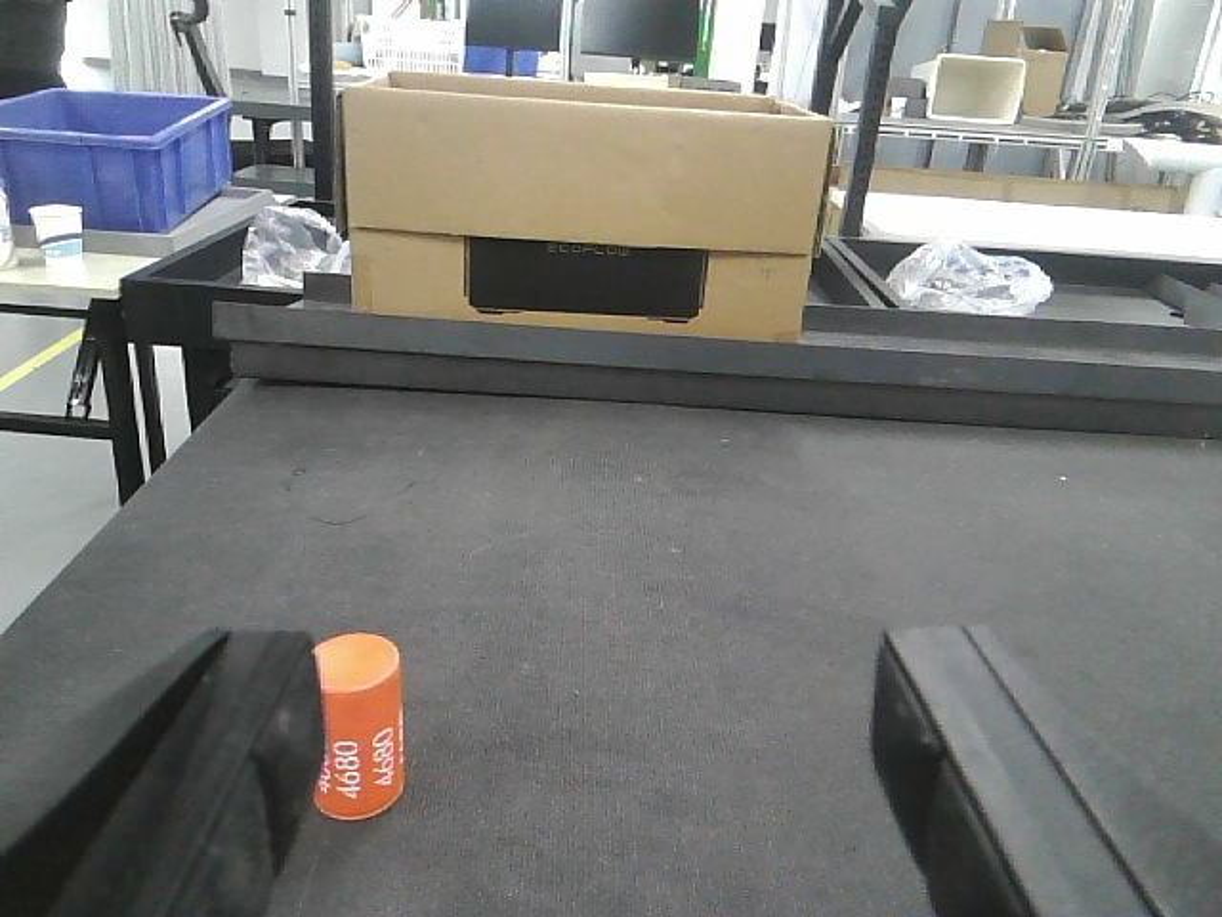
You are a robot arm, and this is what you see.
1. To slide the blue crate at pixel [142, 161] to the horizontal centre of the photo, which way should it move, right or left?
right
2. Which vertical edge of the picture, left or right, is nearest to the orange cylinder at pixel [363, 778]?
left
